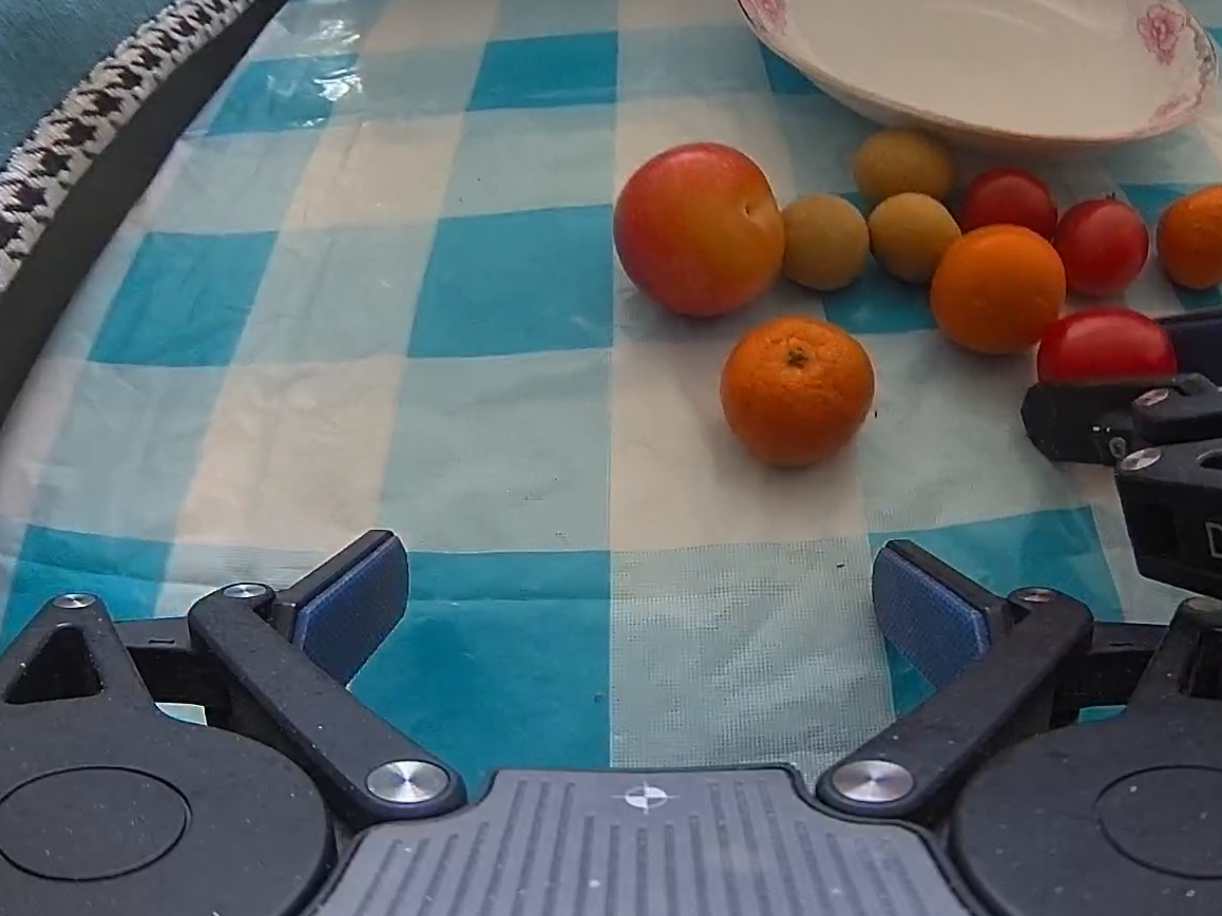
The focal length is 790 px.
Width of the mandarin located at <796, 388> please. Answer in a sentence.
I'd put it at 3.4 centimeters.
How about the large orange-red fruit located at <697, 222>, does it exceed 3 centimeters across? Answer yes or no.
Yes.
